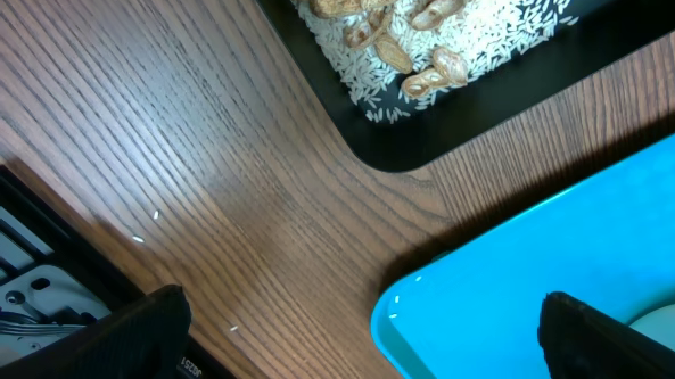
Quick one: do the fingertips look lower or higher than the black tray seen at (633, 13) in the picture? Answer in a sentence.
The fingertips are lower in the picture.
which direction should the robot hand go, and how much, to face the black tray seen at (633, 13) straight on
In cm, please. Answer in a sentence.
Lining the jaws up with the black tray seen at (633, 13) requires a translation of 12.7 centimeters to the right and 6.5 centimeters up.
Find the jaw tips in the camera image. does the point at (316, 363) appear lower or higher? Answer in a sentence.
The point at (316, 363) is lower in the camera image.
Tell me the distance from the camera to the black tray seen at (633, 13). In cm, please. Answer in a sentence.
Along the camera's viewing axis, the black tray seen at (633, 13) is 17.2 centimeters out.
